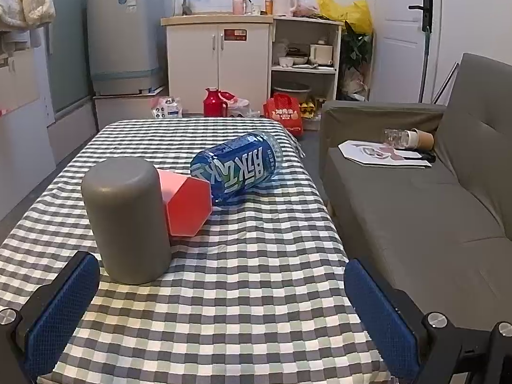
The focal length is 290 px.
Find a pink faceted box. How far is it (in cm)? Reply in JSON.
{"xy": [188, 202], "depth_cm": 29.5}
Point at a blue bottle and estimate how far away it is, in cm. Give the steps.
Pixel: (238, 162)
Opposite edges: (224, 143), (253, 187)
Span in the image = √((253 − 224)² + (187 − 143)²) = 53 px
Real span ≈ 6.5 cm
Depth = focal length × real span ÷ span in the image = 290 × 6.5 ÷ 53 = 35.6 cm
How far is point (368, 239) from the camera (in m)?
0.625
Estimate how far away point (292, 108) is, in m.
1.869
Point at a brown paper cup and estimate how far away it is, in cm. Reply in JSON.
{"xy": [421, 138], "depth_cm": 96.9}
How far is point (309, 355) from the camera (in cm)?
18.3
